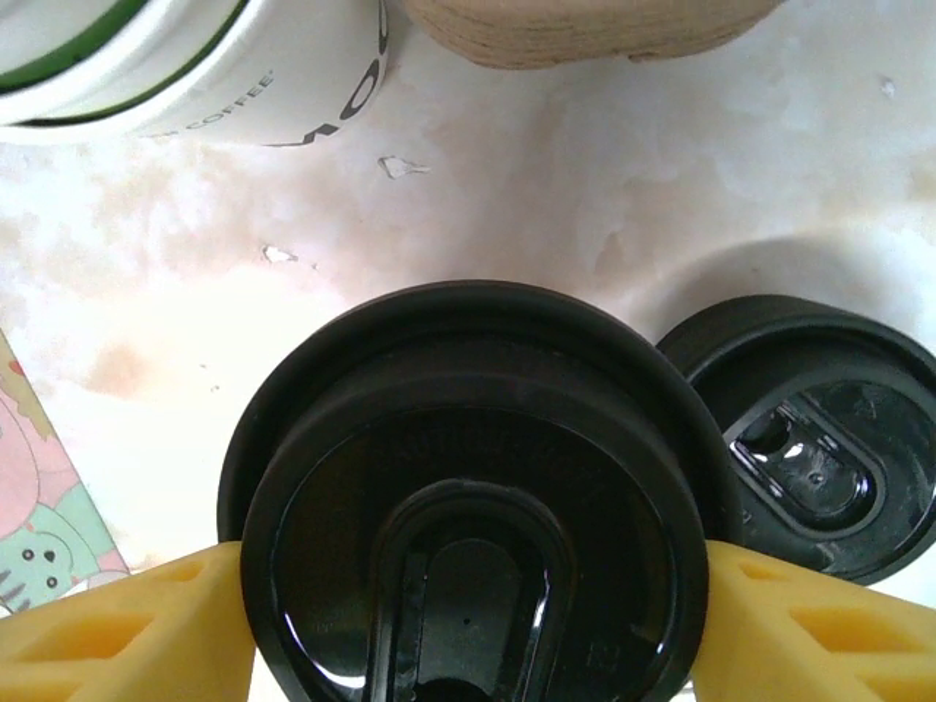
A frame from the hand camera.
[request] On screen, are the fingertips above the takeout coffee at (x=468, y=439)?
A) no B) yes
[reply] A
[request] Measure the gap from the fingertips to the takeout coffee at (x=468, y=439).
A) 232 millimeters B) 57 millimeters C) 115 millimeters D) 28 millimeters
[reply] D
